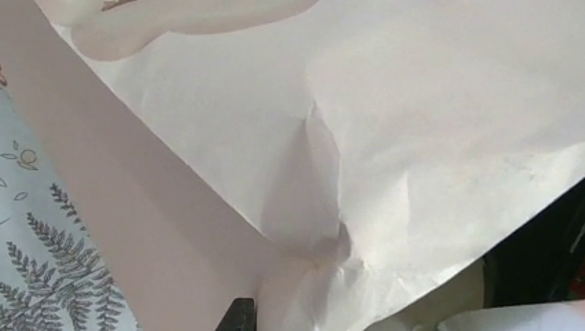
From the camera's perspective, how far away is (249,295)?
5.02 inches

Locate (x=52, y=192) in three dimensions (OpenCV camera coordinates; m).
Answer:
(-0.128, 0.015, 0.309)

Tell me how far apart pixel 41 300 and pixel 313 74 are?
24.5 cm

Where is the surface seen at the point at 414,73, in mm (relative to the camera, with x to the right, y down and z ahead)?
(22, -17, 113)

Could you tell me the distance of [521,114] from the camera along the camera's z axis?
110mm

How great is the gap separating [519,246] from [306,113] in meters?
0.115

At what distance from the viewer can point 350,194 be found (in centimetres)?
9.8

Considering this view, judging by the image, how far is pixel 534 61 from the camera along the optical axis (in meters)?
0.117

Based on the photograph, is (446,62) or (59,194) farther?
(59,194)

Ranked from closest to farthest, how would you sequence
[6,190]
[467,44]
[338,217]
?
[338,217], [467,44], [6,190]

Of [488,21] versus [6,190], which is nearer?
[488,21]

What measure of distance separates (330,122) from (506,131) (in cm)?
3.1

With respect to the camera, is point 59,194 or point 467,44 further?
point 59,194

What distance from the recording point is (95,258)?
0.311 m

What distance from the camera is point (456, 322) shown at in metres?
0.114

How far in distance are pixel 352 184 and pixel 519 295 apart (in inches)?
4.46

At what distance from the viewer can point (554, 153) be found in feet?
0.351

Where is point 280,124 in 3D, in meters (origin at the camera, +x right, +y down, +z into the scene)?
(-0.002, -0.007, 0.111)

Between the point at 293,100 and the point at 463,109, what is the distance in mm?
31

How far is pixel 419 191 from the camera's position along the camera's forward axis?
10.0 centimetres

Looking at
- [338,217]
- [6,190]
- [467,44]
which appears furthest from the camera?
[6,190]

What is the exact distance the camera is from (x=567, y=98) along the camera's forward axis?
11.3cm

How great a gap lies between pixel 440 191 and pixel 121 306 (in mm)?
253
